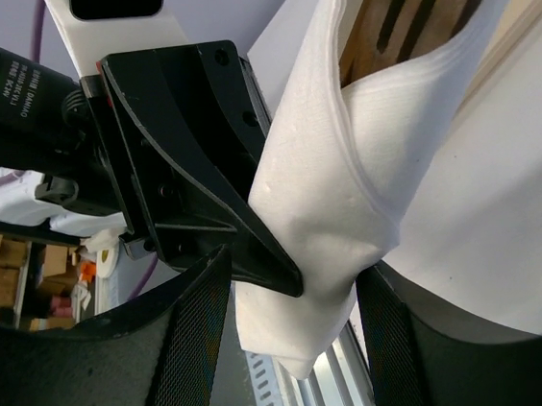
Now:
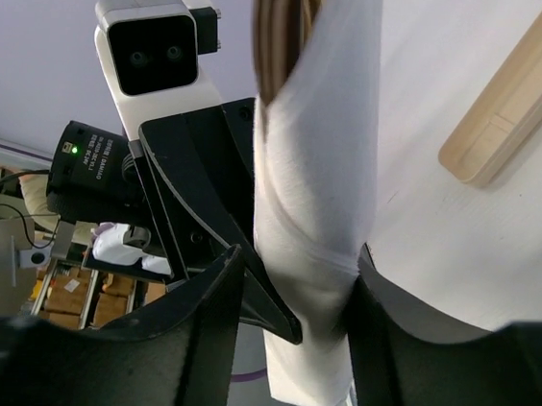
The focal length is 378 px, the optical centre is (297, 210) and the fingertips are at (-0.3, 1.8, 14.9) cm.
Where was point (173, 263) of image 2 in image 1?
[133, 219]
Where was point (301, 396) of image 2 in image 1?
[278, 346]
